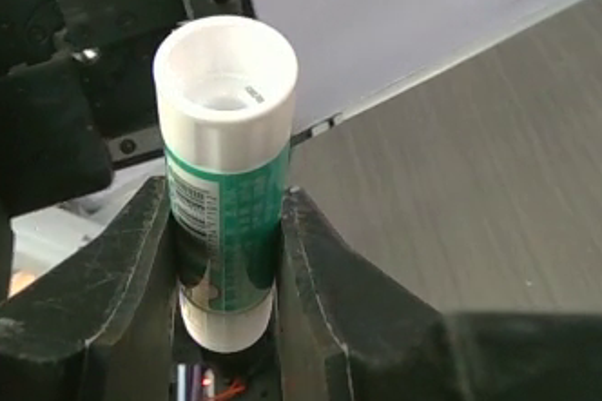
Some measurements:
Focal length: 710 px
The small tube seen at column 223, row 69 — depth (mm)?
About 104 mm

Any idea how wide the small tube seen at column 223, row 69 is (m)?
About 0.018 m

